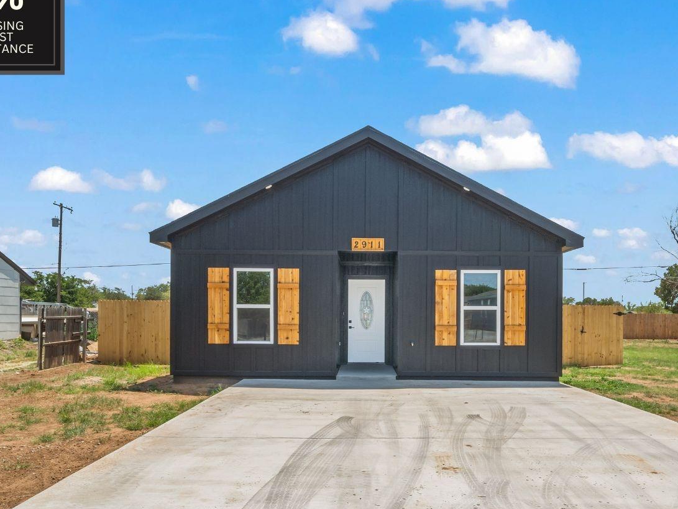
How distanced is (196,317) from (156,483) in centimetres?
849

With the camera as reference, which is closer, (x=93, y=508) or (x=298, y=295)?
(x=93, y=508)

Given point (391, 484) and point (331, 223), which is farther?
point (331, 223)

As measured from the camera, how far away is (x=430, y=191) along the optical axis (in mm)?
15776

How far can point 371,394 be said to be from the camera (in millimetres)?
13809

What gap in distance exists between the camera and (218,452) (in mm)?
8971

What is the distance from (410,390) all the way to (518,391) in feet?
6.77

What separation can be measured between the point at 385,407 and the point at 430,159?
18.2ft

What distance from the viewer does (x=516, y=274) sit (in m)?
15.7

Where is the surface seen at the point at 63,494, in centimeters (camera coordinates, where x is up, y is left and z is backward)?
(-224, 256, -725)

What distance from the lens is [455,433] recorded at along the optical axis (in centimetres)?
1011

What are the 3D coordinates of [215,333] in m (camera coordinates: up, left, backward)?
(-1.64, 2.55, -15.86)

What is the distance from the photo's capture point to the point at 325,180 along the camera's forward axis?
15816mm

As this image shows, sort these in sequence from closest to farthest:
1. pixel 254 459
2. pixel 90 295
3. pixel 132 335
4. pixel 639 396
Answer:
pixel 254 459 < pixel 639 396 < pixel 132 335 < pixel 90 295

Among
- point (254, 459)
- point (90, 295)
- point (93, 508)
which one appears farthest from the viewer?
point (90, 295)

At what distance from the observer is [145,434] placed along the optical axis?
33.5 feet

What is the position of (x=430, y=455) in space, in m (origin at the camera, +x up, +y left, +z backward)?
(-2.32, -1.07, -8.74)

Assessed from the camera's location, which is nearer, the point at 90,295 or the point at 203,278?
the point at 203,278

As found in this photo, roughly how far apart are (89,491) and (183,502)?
3.51 ft

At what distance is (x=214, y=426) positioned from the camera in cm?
1062

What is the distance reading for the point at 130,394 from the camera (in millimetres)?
14751

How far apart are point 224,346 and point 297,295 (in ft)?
6.16

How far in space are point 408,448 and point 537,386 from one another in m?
6.74
